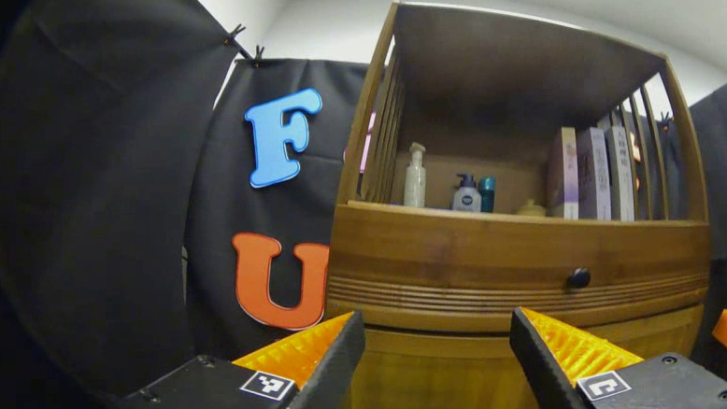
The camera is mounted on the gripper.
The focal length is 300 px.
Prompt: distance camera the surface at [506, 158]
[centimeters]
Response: 74.5 cm

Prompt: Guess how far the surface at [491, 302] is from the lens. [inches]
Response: 10.5 in

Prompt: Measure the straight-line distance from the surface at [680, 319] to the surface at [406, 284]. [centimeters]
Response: 38.2 cm

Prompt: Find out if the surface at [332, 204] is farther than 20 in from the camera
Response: yep

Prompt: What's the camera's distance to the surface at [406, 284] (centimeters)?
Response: 29.1 cm

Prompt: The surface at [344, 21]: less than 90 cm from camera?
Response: nope

